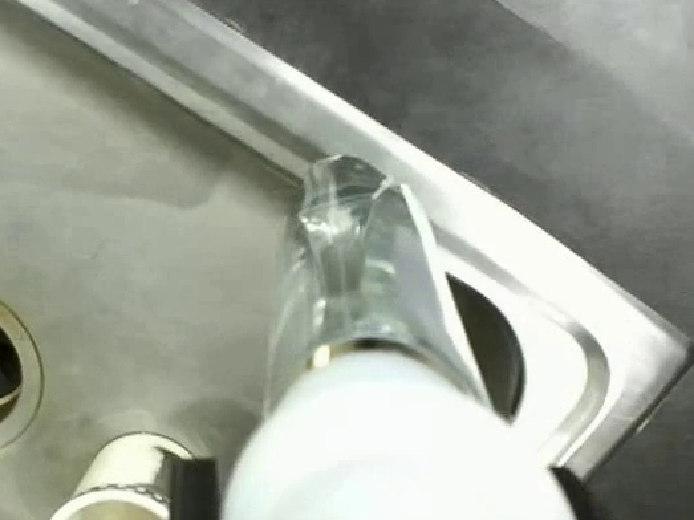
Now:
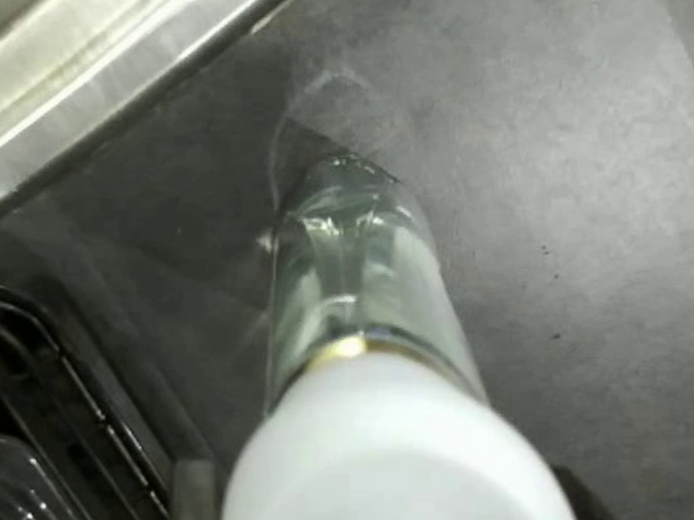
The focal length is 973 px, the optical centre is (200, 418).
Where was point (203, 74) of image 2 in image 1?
[608, 470]
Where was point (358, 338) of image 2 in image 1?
moved
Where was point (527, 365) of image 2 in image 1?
out of view
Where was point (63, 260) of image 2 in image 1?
out of view
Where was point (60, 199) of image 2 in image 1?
out of view
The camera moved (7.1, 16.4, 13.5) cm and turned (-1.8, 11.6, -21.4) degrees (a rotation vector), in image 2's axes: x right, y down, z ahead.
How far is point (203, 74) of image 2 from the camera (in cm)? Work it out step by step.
Same point in image 1: (608, 470)
Lens distortion: small
Without the rotation = (608, 470) rotated by (1.8, -11.6, 21.4) degrees = (357, 539)
Parallax in y = 539 - 74 = 465 px
Pixels from centre = 539 - 418 = 121 px
Depth = (focal length * move down - pixels from centre * move ahead) / parallax = (973 * 16.4 - 121 * 13.5) / 465 = (15957.2 - 1633.5) / 465 = 14323.7 / 465 = 30.8 cm
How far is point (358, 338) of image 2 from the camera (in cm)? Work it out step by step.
Same point in image 1: it moved, so can't triangulate
Depth by eye ≈ 15.9 cm
